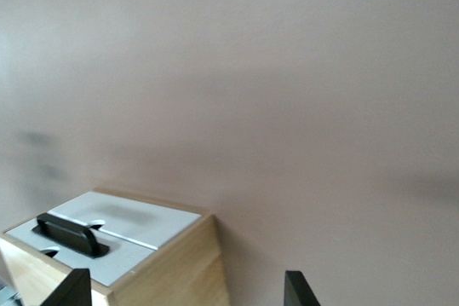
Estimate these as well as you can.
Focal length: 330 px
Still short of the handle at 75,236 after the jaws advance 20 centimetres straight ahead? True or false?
True.
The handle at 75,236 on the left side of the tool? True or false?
True.
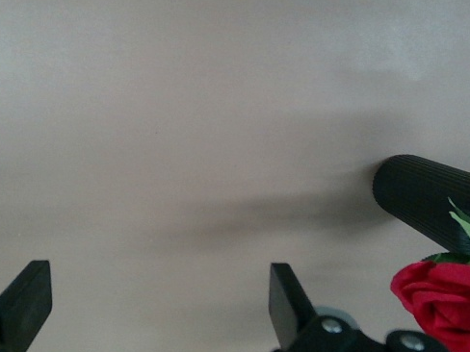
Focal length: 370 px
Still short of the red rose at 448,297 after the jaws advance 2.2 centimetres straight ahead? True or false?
True.
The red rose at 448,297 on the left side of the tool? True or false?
False.
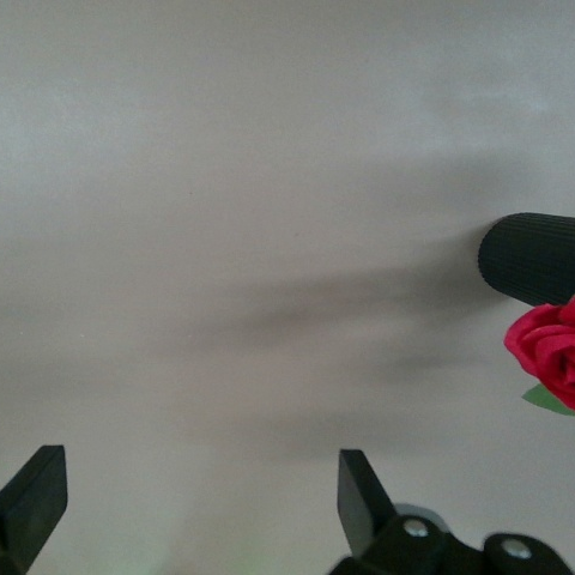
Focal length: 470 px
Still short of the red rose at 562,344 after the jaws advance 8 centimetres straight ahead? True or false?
False.
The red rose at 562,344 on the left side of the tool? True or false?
False.
